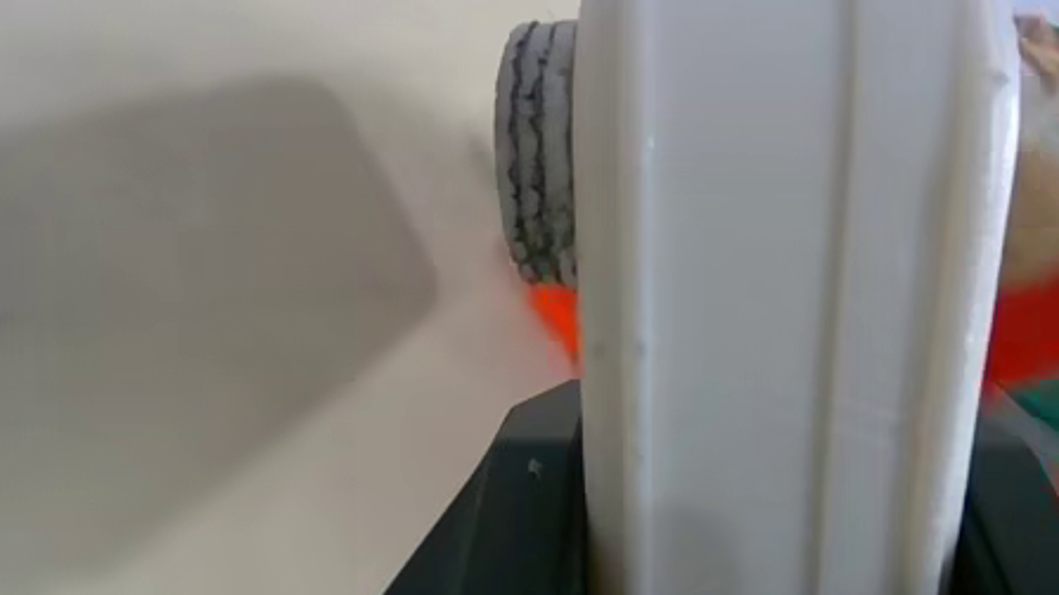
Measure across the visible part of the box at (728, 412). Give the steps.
True span ≈ 2.7 cm
Edge pixels: (583, 412), (974, 412)
Span in pixels = 974 - 583 = 391 px
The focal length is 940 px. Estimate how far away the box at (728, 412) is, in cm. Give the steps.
Depth = focal length * true span / span in pixels = 940 * 2.7 / 391 = 6.5 cm
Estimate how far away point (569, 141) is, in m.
0.072
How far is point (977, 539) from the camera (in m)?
0.066
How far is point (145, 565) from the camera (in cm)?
20.2
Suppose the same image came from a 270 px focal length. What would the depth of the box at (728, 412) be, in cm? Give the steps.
Depth = focal length * true span / span in pixels = 270 * 2.7 / 391 = 1.9 cm
